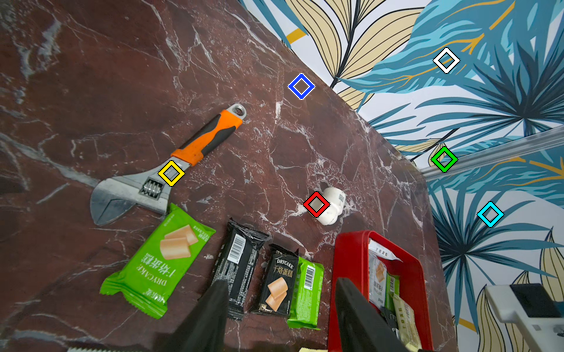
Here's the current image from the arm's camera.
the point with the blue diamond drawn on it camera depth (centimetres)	40.7
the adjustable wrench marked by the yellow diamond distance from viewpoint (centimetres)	20.3
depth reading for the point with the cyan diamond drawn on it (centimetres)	59.2
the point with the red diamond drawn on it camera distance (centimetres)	30.8
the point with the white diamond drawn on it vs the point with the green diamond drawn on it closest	point with the white diamond drawn on it
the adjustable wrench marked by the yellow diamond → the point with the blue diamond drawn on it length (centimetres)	30.8
